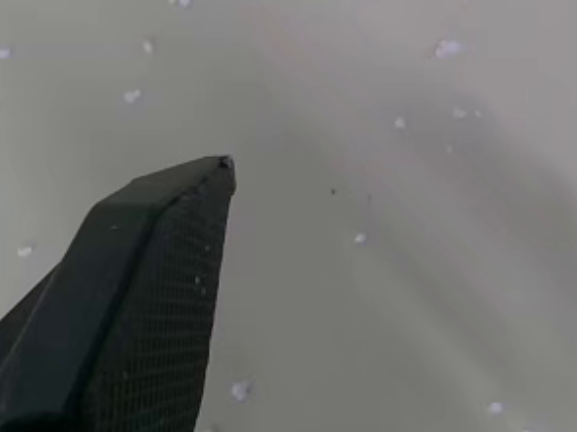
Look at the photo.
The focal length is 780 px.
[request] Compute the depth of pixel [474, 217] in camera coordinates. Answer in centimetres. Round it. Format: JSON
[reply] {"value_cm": 15}
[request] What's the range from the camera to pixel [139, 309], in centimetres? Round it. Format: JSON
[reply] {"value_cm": 7}
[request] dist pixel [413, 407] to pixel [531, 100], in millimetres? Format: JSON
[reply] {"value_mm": 69}
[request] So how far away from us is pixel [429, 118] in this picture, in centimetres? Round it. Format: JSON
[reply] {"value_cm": 16}
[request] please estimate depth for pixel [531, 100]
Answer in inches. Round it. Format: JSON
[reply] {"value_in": 6}
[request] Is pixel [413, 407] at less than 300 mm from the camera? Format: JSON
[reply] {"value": true}
